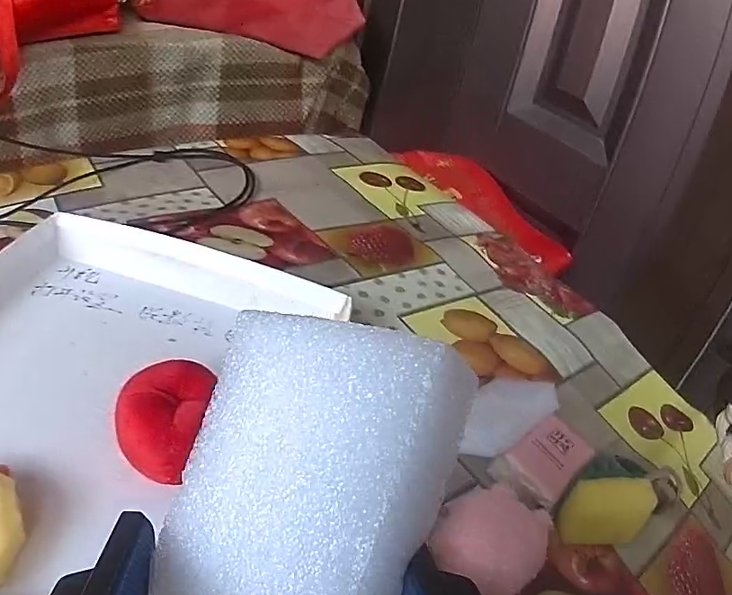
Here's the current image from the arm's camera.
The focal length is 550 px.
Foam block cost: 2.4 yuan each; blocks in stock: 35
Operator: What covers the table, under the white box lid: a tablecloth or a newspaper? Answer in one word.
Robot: Tablecloth
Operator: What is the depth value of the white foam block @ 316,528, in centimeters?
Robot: 8.8 centimeters
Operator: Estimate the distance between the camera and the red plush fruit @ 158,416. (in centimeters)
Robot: 25.2 centimeters
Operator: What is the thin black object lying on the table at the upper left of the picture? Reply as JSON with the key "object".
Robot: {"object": "cable"}
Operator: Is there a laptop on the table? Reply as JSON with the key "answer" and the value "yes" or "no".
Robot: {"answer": "no"}
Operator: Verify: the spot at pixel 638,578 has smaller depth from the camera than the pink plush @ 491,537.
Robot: No
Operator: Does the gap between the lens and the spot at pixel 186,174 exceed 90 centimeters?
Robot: No
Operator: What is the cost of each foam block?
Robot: 2.4 yuan each
